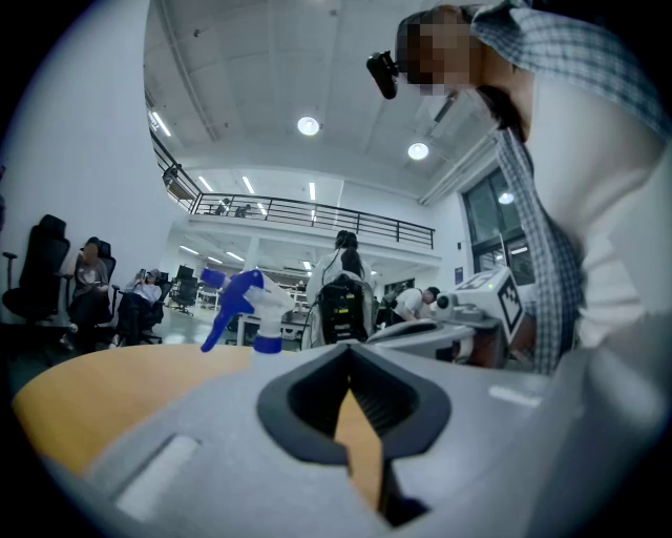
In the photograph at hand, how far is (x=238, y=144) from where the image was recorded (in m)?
3.572

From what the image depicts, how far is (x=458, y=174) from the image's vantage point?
2.939m

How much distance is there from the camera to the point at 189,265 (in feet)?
14.853

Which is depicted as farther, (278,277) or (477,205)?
(278,277)

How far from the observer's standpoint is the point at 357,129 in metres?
3.306

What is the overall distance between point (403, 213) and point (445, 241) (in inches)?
53.38

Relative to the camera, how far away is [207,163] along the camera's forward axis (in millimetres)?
3553

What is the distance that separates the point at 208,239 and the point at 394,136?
228.18 inches

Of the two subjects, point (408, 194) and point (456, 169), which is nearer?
point (456, 169)

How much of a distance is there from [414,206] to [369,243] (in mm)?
2030

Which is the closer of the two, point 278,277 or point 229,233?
point 229,233

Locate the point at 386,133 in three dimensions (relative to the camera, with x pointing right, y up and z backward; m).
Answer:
(1.262, 3.388, -3.235)

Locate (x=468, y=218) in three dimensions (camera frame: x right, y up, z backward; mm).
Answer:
(3169, 1182, -3088)

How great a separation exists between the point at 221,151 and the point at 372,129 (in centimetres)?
442.1

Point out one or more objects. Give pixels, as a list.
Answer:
- bottle (249, 306)

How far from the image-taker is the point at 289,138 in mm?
3696

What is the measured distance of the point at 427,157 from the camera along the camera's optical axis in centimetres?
346.9

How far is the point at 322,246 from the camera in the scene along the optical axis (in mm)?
3444
